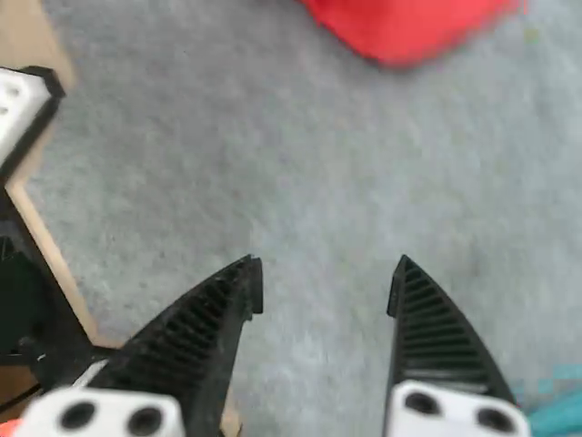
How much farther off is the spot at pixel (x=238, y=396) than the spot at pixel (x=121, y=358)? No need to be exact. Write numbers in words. Sixteen centimetres.
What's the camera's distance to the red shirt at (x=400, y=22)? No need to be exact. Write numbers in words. Nineteen centimetres.
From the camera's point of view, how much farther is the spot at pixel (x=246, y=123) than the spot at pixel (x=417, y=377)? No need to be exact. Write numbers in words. Twelve centimetres.
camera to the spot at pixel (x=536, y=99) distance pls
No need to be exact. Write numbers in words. Twenty centimetres.
